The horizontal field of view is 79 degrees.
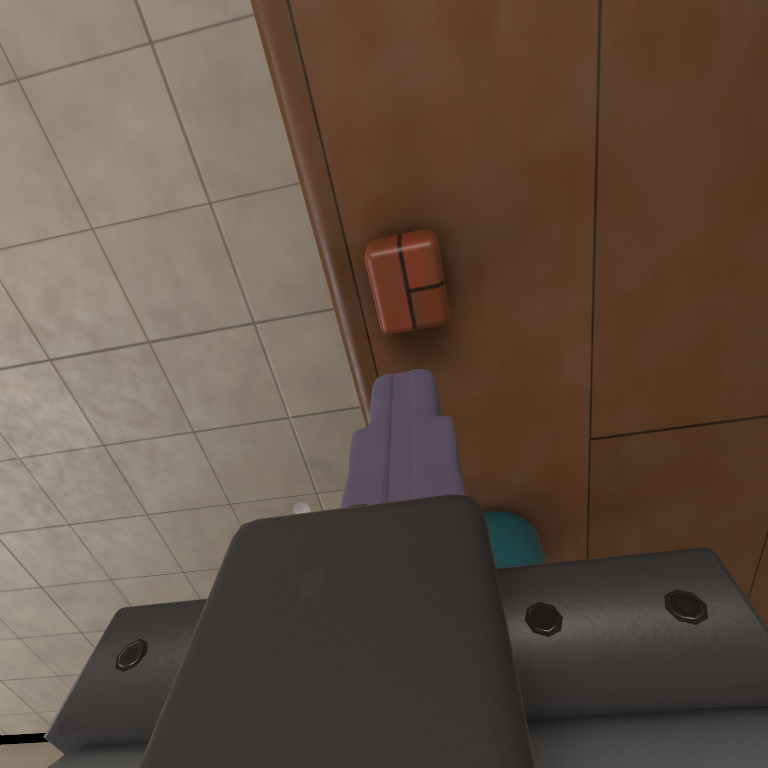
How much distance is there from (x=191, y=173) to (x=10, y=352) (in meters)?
0.75

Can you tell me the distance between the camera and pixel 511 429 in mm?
330

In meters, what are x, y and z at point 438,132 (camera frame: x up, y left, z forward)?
(0.130, -0.028, 0.239)

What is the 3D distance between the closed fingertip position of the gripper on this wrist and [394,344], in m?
0.15

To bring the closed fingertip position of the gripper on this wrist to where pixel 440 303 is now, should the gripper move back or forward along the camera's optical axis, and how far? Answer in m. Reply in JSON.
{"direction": "forward", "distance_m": 0.096}

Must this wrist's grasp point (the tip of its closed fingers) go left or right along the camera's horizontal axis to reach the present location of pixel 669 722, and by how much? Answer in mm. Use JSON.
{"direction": "right", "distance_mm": 22}

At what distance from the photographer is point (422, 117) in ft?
0.77

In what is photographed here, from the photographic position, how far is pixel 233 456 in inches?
56.03

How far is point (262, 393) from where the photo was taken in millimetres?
1303

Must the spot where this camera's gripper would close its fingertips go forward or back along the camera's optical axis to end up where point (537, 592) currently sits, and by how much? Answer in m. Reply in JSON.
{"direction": "back", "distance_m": 0.093}

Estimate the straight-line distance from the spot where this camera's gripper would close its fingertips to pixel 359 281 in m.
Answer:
0.14

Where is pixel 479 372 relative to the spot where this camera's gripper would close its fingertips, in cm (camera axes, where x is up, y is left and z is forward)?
(1.5, -5.5, 15.0)

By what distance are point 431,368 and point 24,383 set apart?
4.801ft

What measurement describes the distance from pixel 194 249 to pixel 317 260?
0.30 m

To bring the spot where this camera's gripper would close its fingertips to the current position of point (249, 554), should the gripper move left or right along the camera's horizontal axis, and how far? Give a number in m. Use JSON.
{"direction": "left", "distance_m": 0.024}

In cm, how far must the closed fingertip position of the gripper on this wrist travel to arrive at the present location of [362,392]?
16.5

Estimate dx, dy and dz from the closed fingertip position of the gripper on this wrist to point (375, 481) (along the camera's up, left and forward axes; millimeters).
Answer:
(-15, 11, -52)

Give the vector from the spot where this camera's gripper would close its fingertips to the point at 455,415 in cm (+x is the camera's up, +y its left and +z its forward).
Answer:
(-1.5, -4.2, 16.9)

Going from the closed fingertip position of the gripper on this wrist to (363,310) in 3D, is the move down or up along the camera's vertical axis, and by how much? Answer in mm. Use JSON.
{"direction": "up", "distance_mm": 54}

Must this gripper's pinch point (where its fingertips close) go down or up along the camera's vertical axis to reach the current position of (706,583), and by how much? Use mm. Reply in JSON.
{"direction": "down", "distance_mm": 19}
